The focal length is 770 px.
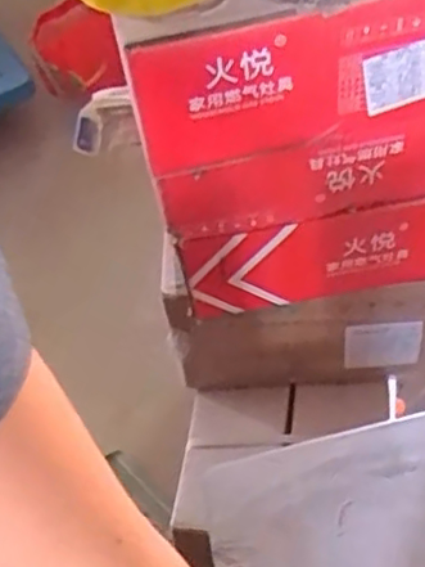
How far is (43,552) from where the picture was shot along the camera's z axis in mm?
252

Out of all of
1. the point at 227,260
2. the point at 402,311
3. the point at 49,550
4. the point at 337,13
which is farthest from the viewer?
the point at 402,311

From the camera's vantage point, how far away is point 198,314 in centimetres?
91.8

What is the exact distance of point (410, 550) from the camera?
1.497 feet

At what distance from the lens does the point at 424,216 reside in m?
0.85

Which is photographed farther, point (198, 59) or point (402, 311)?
point (402, 311)

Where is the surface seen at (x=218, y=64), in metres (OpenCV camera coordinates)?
(0.006, -0.171, 0.618)

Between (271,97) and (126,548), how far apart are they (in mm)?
470

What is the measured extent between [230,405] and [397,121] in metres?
0.53

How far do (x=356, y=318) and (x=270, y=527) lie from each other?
517 millimetres

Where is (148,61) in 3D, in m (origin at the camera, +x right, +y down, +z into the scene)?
(-0.048, -0.169, 0.607)

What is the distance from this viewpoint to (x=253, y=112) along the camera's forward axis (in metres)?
0.66

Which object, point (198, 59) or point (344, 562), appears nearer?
point (344, 562)

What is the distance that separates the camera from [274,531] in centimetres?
48.0

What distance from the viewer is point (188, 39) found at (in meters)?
0.60

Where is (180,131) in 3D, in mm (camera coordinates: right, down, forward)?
(-25, -126, 657)

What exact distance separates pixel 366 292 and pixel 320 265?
0.08 m

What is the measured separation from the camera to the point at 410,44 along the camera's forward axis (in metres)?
0.64

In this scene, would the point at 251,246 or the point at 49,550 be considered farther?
the point at 251,246

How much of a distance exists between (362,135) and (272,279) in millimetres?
215

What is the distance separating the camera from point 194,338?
103.1 cm

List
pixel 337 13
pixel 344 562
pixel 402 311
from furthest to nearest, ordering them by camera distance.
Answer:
pixel 402 311
pixel 337 13
pixel 344 562

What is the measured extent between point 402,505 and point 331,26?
1.220 feet
